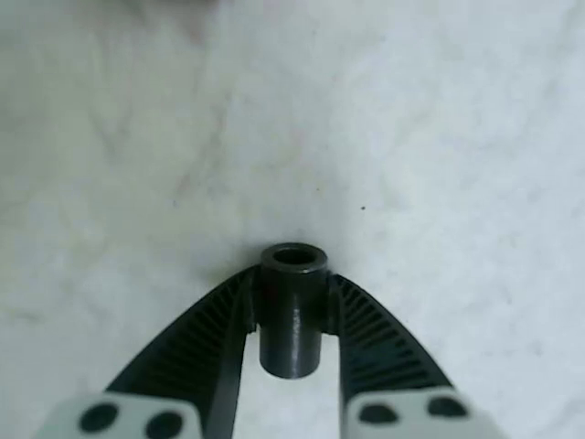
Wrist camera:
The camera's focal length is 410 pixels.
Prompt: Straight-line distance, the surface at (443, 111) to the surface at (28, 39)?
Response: 10.4 cm

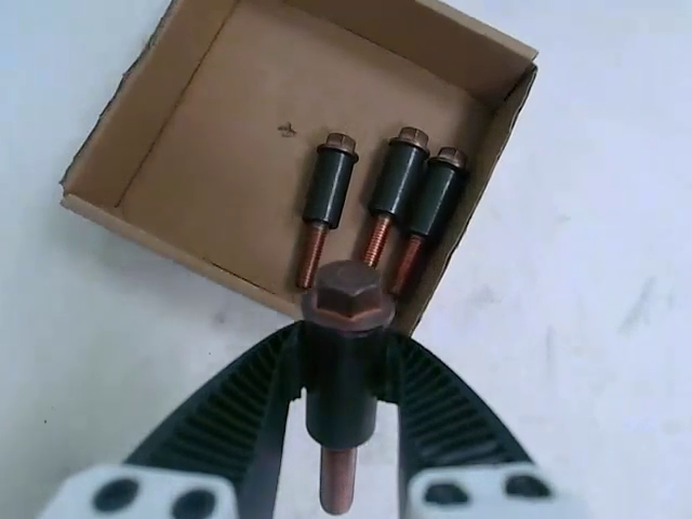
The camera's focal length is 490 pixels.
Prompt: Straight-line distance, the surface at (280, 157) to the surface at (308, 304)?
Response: 14.9 cm

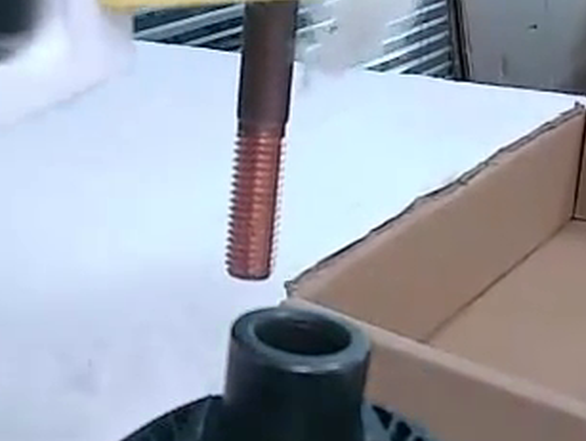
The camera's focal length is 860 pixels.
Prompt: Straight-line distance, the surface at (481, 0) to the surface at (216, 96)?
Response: 75.6 cm

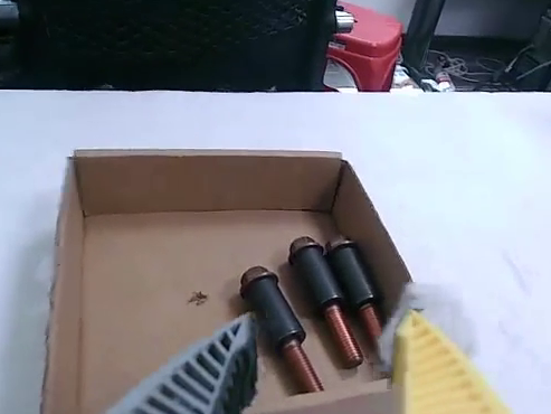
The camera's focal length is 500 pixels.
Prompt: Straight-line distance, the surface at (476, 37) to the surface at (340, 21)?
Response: 151.3 cm

